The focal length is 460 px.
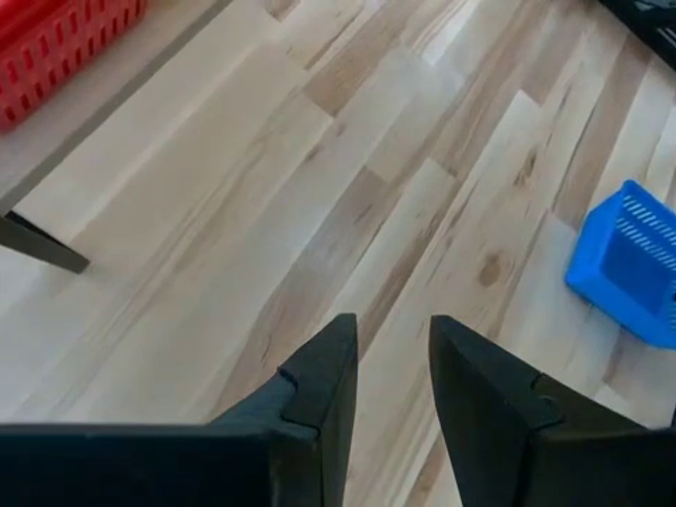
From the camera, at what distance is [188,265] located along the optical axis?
346 millimetres

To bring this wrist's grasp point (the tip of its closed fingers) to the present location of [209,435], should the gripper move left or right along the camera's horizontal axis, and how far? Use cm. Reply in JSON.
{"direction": "left", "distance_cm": 2.5}

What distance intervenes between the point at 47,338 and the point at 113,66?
19.4cm

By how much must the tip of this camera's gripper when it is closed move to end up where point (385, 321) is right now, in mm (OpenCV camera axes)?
(25, 37, 274)

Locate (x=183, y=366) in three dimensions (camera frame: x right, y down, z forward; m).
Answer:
(-0.109, 0.081, 0.329)

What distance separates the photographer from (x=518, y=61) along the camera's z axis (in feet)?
1.639

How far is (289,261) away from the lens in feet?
1.213

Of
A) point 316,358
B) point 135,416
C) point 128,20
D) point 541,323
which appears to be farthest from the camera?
point 541,323

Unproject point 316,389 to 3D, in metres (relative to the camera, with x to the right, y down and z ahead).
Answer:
(-0.003, 0.020, 0.068)

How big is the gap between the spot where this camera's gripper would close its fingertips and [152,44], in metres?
0.192

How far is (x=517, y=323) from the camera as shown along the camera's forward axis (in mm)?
422

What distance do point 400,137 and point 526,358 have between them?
23.8 cm

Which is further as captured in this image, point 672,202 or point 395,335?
point 672,202

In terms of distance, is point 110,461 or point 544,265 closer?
point 110,461

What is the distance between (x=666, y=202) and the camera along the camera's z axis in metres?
0.525

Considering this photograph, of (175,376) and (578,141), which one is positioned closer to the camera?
(175,376)

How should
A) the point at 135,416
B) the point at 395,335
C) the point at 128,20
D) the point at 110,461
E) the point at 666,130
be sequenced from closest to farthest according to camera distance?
the point at 110,461 → the point at 128,20 → the point at 135,416 → the point at 395,335 → the point at 666,130

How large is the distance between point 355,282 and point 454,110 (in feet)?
0.690

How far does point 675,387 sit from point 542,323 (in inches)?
7.12

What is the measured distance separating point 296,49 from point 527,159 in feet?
0.847

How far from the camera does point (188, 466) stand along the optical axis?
0.115 ft

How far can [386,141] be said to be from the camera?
1.388 ft

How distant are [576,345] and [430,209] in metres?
0.201

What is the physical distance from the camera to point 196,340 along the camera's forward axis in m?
0.336

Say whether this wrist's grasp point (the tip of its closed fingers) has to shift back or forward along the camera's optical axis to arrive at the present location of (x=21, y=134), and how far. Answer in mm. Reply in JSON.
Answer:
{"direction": "forward", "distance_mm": 83}

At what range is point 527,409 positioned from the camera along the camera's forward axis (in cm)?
6.2

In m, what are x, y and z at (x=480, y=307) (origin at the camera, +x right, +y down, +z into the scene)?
(0.132, 0.050, 0.414)
